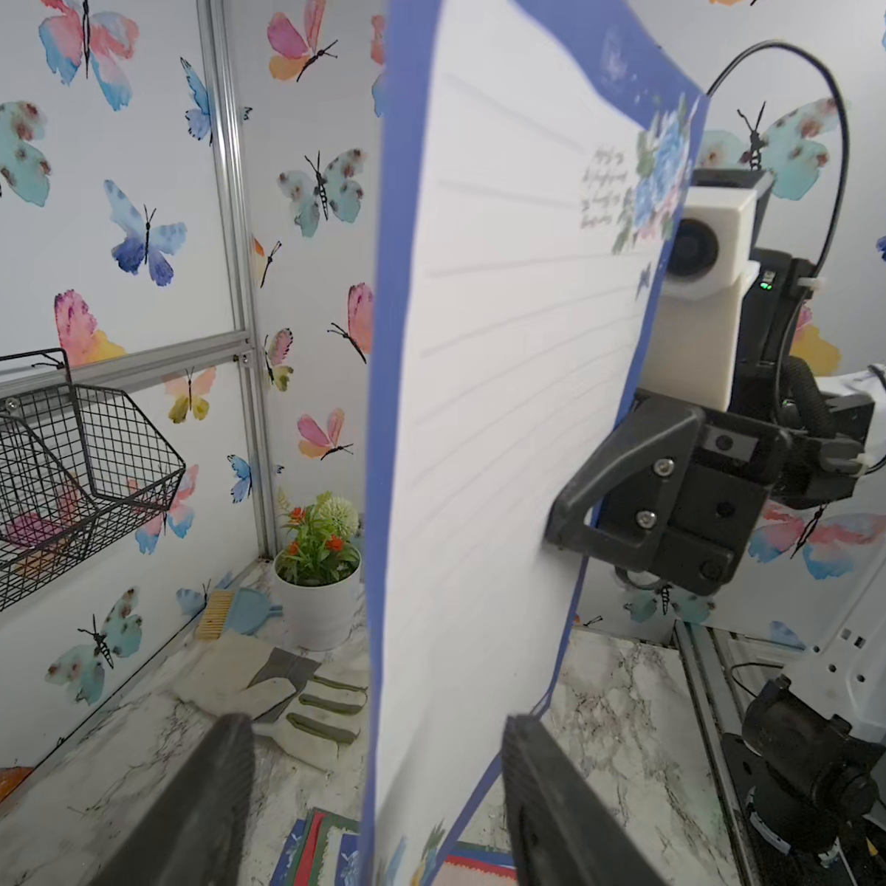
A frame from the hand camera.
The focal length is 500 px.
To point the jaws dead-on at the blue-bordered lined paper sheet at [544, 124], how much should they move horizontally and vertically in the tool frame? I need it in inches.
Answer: Right: 1.0 in, then up: 3.8 in
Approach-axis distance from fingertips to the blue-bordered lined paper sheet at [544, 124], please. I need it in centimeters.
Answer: 2.4 cm
